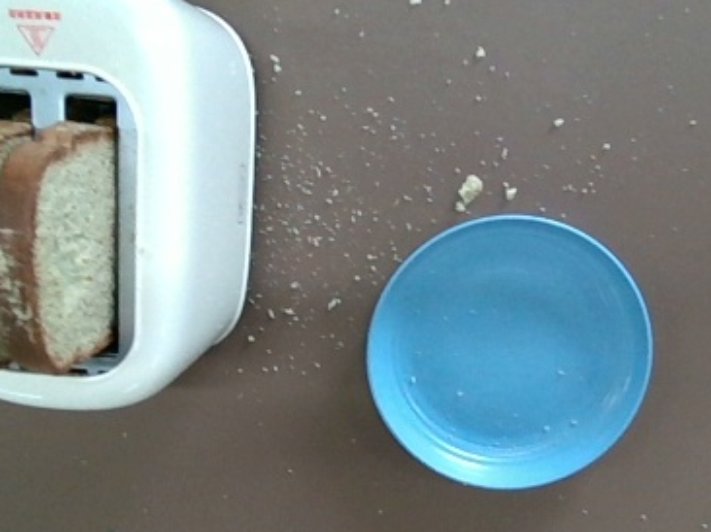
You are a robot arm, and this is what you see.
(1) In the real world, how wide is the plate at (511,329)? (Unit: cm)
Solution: 20
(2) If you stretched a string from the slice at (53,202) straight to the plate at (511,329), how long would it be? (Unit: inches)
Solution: 13
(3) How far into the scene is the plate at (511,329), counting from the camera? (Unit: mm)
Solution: 538
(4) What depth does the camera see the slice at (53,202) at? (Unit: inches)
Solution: 12
